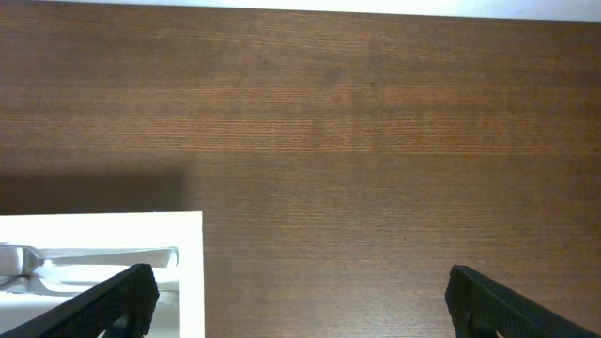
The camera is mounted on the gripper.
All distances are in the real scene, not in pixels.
<question>Say how far the spot at (153, 169) is from the spot at (410, 51). A rough figure will do. Tell me briefly.</question>
<answer>Around 29 cm.</answer>
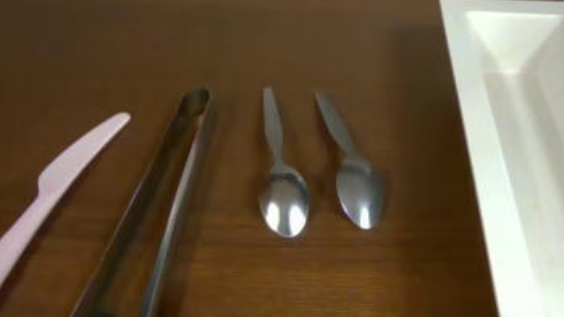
<question>Say how far the spot at (149, 225) is from the spot at (366, 186). A rough figure will do. Tell me briefly.</question>
<answer>Around 12 cm.</answer>
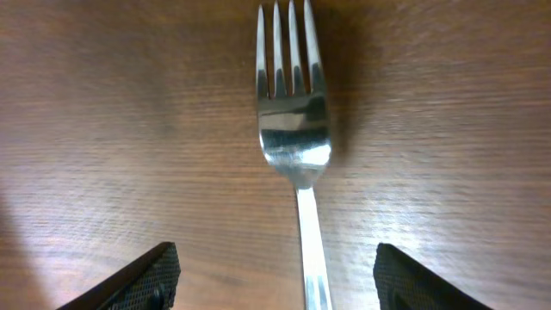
<question>Say how far the spot at (130, 30) is from the spot at (431, 254). A rough figure will do. Tell me briefly.</question>
<answer>Around 17 cm.</answer>
